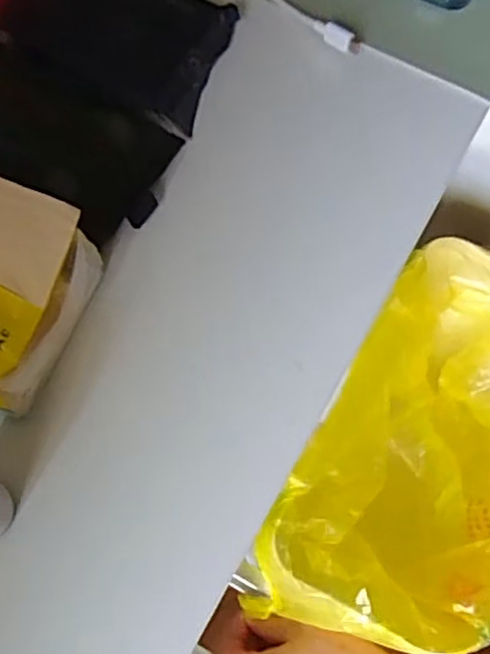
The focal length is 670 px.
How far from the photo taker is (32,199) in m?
0.29

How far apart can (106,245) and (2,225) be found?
0.290ft

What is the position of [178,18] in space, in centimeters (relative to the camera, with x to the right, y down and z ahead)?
(-4.4, -18.4, 43.3)

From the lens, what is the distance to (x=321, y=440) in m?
0.38

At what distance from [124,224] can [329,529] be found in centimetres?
20.8

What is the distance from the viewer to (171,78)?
0.41 meters

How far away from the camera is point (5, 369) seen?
0.30 meters

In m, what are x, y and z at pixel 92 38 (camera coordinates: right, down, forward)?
(-0.093, -0.169, 0.418)

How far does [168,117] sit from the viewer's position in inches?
16.06

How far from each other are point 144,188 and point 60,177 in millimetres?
48

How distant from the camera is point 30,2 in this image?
1.392 ft

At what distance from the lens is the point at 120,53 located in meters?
0.41

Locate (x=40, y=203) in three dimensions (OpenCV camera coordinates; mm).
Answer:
(-90, -52, 290)

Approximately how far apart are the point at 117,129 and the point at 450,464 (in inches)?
11.77

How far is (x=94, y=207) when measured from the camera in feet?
1.24

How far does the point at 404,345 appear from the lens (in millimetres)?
420
